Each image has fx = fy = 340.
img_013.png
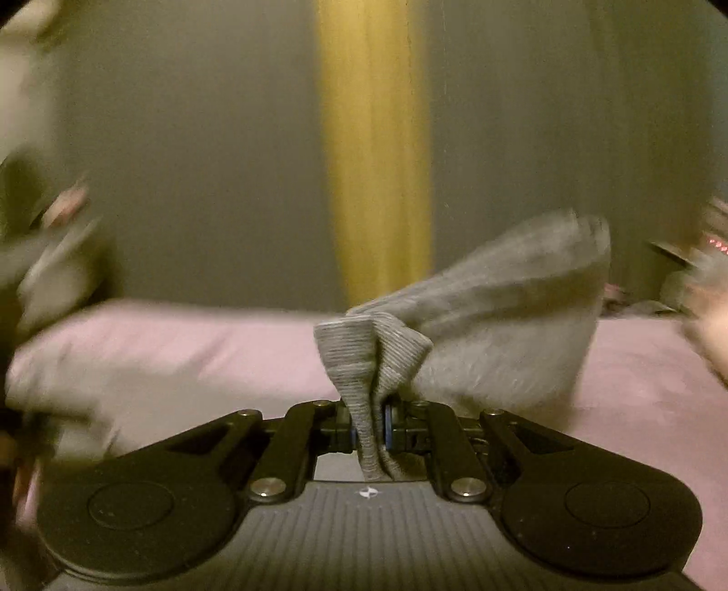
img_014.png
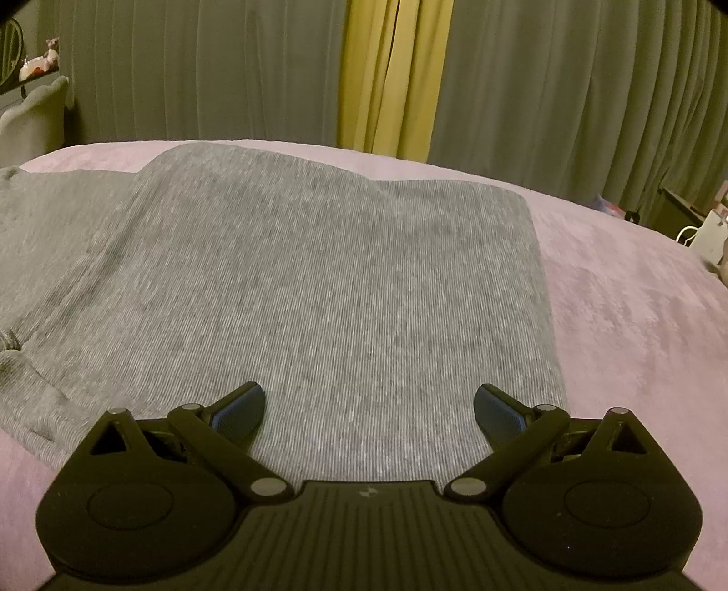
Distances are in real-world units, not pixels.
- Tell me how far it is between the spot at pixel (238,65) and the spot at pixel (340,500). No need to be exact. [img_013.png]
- about 112 centimetres
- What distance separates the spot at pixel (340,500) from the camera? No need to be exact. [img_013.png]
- about 5 centimetres
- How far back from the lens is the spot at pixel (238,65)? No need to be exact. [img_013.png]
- about 77 centimetres
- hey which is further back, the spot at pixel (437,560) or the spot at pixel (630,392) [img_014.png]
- the spot at pixel (630,392)
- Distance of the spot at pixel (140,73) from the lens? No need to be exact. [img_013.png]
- about 75 centimetres
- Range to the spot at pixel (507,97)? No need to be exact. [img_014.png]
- about 76 centimetres
